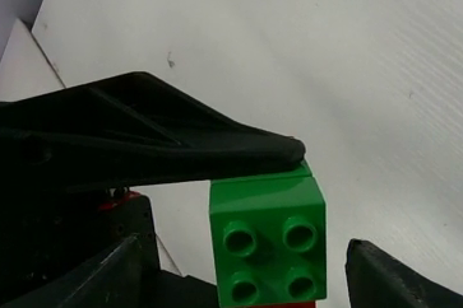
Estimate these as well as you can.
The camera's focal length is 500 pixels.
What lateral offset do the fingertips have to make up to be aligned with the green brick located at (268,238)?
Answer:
0.7 centimetres right
